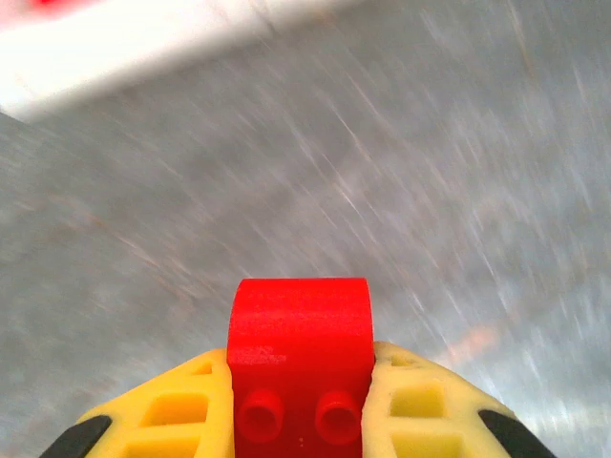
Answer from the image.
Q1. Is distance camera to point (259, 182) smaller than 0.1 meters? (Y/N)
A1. N.

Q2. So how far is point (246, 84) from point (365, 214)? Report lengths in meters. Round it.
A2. About 0.08 meters.

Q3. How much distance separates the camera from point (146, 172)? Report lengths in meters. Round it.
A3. About 0.18 meters.

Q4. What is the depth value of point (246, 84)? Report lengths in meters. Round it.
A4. About 0.18 meters.

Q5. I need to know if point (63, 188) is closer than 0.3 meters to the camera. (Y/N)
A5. Y.

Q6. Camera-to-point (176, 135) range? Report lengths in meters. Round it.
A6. About 0.18 meters.

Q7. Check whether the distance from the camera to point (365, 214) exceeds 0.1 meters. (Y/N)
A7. Y.

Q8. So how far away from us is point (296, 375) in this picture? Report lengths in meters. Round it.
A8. About 0.08 meters.

